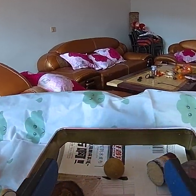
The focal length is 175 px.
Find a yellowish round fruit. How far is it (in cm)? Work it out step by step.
Pixel: (114, 168)
Edge pixels: (114, 157), (114, 179)
Size in the image = 179 - 157 = 22 px
Real size ~ 2.8 cm
Distance from the camera = focal length * real size / size in the image = 175 * 2.8 / 22 = 22.3 cm
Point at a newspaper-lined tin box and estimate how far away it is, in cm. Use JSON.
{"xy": [125, 130], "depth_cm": 24.5}
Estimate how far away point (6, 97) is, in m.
0.35
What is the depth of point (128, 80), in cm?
176.6
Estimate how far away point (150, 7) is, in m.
3.78
